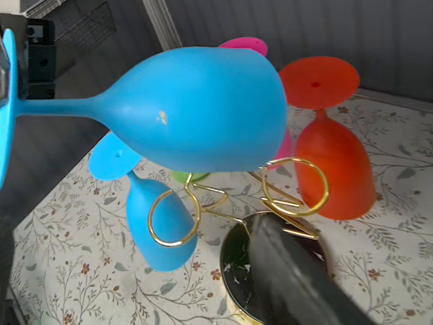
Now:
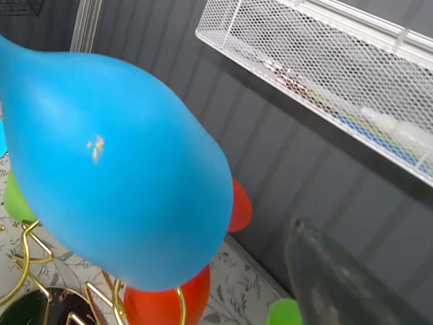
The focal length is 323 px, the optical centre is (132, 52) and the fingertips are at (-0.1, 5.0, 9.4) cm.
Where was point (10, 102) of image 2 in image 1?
[111, 129]
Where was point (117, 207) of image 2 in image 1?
[197, 140]
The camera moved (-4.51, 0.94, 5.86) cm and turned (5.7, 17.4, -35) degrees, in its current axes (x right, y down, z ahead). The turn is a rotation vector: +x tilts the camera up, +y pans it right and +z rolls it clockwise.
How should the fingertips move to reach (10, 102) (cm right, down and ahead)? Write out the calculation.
Same point in image 1: (111, 129)
Lens distortion: small, but non-square pixels can throw off triangulation
Depth by eye ≈ 10.5 cm
Right of the camera = (x − centre x) × depth / focal length = (10 − 132) × 10.5 / 323 = -4.0 cm
Down from the camera = (y − centre y) × depth / focal length = (102 − 52) × 10.5 / 323 = 1.6 cm
Offset = (right, down, depth) − fingertips = (-4.0, 1.6, 10.5) − (-0.1, 5.0, 9.4) = (-3.9, -3.4, 1.1) cm
Between the fingers? no
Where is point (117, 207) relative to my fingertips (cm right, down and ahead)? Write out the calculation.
Same point in image 1: (197, 140)
Lens distortion: small
With the camera's turn undone = (197, 140) rotated by (-5.7, -17.4, 35) degrees = (29, 168)
Disparity in x = 29 − 117 = -88 px
Pixels from centre = 29 − 132 = -103 px
Depth = (focal length × move right − pixels from centre × move ahead) / disparity = (323 × (-4.51) − (-103) × 5.86) / (-88) = (-1456.73 − (-603.58)) / (-88) = -853.15 / (-88) = 9.7 cm
Right of the camera ≈ -0.5 cm
Down from the camera ≈ 4.4 cm
Offset = (right, down, depth) − fingertips = (-0.5, 4.4, 9.7) − (-0.1, 5.0, 9.4) = (-0.4, -0.6, 0.3) cm
Between the fingers? maybe
